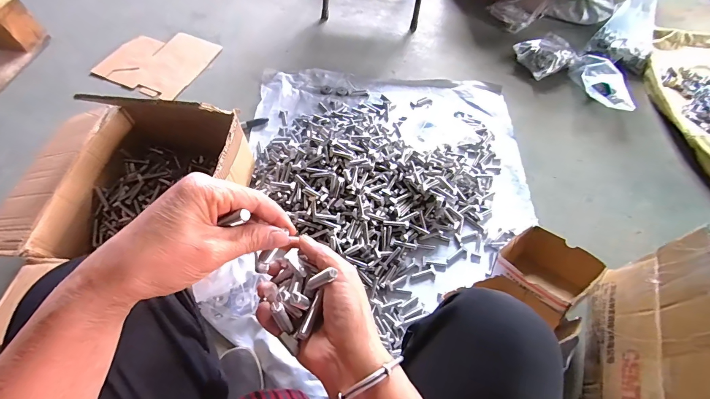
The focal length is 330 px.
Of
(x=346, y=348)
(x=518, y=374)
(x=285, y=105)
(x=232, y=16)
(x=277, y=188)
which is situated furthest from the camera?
(x=232, y=16)

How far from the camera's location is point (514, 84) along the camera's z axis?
1.021m

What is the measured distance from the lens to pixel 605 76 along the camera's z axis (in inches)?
38.16

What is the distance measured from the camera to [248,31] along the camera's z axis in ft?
3.486

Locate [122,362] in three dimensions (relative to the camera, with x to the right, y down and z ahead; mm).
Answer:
(-164, 115, 235)

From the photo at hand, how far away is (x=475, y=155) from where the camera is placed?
2.865 ft

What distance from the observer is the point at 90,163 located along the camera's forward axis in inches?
25.39

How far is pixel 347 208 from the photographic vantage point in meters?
0.714

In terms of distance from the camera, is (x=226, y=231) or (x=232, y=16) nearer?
(x=226, y=231)

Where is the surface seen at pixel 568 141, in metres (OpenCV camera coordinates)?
(0.590, -0.161, 0.922)

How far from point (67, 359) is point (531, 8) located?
1478 millimetres

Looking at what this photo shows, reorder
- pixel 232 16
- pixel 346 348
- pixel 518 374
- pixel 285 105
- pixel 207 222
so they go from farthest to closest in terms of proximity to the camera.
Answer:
pixel 232 16, pixel 285 105, pixel 518 374, pixel 346 348, pixel 207 222

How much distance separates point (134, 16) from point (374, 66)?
0.813 metres

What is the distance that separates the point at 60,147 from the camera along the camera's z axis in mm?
641

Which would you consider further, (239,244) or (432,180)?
(432,180)

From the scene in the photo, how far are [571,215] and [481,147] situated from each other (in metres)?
0.274

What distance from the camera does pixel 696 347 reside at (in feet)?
1.449

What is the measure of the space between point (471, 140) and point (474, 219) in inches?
8.03

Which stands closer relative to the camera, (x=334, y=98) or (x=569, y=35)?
(x=334, y=98)

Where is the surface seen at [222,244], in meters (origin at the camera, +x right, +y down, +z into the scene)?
(-0.085, 0.029, 0.214)

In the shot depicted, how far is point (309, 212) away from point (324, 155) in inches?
5.31

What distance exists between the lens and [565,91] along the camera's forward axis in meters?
1.029

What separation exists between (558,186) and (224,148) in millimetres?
798
